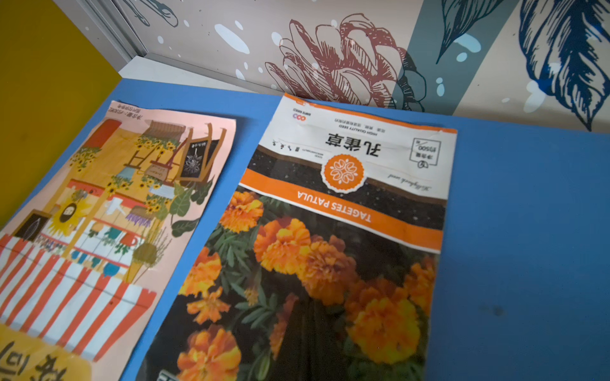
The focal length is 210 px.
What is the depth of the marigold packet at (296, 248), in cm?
10.5
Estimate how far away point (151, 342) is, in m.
0.097
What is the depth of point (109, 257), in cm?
11.2
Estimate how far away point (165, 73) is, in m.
0.411
